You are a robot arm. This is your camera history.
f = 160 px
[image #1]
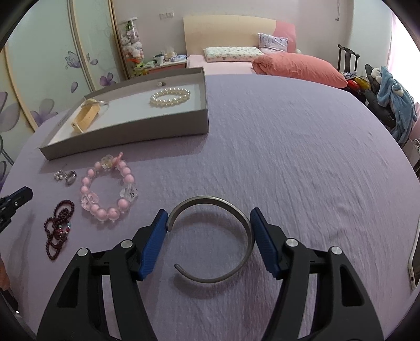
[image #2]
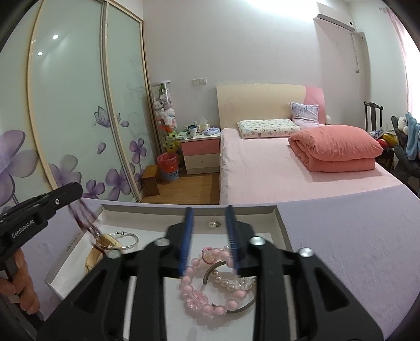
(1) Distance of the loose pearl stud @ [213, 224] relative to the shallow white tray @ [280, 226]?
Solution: about 10.3 cm
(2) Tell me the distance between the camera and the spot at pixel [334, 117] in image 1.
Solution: about 22.9 cm
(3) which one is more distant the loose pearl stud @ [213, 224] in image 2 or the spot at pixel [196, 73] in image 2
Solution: the spot at pixel [196, 73] in image 2
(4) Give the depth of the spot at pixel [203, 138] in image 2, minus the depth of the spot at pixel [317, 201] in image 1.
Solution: 168.9 cm
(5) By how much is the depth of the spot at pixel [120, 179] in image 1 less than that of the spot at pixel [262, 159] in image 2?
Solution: 100.2 cm
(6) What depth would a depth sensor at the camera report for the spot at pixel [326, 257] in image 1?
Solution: about 6.1 cm
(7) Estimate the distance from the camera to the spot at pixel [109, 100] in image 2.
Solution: about 115.2 cm
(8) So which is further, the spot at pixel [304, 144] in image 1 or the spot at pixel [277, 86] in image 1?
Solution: the spot at pixel [277, 86] in image 1
